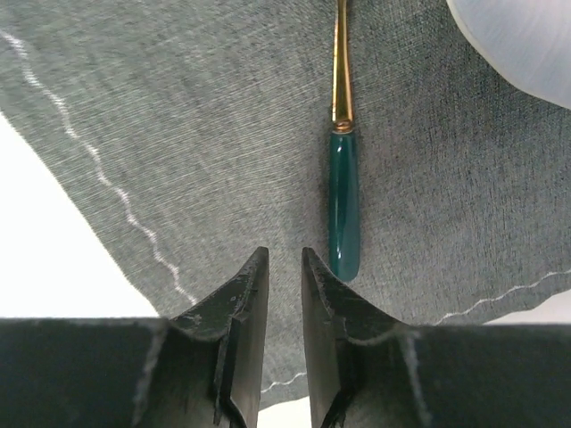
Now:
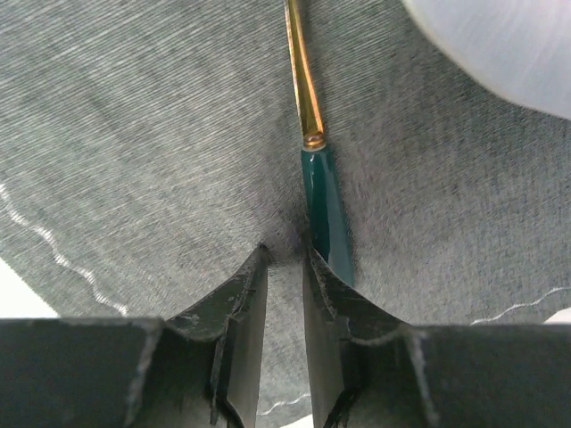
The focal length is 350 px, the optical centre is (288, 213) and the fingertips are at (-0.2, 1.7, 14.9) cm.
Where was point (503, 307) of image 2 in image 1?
[505, 288]
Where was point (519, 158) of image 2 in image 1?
[521, 150]
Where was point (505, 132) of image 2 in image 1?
[511, 127]
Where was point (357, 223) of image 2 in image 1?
[379, 193]
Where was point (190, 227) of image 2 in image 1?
[244, 198]
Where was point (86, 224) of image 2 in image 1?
[158, 188]
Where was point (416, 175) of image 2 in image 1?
[437, 160]
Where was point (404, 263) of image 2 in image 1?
[419, 235]
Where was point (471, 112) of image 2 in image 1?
[485, 109]
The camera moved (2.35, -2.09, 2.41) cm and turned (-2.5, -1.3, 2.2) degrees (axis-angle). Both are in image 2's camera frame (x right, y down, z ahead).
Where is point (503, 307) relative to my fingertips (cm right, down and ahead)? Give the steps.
In image 1: (505, 288)
Lens distortion: small
With the camera's turn undone = (505, 288) rotated by (2.5, 1.3, -2.2) degrees = (517, 265)
Shift in y = 265 - 307 = -42 px
Pixels from centre = 265 - 213 = 52 px
Depth = (focal length × move down - pixels from centre × move ahead) / shift = (350 × (-2.09) - 52 × 2.41) / (-42) = (-731.5 - 125.32) / (-42) = -856.82 / (-42) = 20.4 cm
Right of the camera ≈ 12.7 cm
Down from the camera ≈ 5.5 cm
From the fingertips = (right, down, depth) - fingertips = (12.7, 5.5, 20.4) - (-0.2, 1.7, 14.9) = (12.9, 3.8, 5.5) cm
Would the fingertips close on that exact spot? no
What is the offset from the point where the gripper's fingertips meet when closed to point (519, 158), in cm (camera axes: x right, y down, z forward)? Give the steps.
In image 1: (521, 150)
Lens distortion: small
With the camera's turn undone = (521, 150) rotated by (2.5, 1.3, -2.2) degrees = (532, 124)
Shift in y = 124 - 158 = -34 px
Pixels from centre = 124 - 213 = -89 px
Depth = (focal length × move down - pixels from centre × move ahead) / shift = (350 × (-2.09) - (-89) × 2.41) / (-34) = (-731.5 - (-214.49)) / (-34) = -517.01 / (-34) = 15.2 cm
Right of the camera ≈ 10.2 cm
Down from the camera ≈ -2.5 cm
From the fingertips = (right, down, depth) - fingertips = (10.2, -2.5, 15.2) - (-0.2, 1.7, 14.9) = (10.4, -4.2, 0.3) cm
Would the fingertips close on that exact spot? no
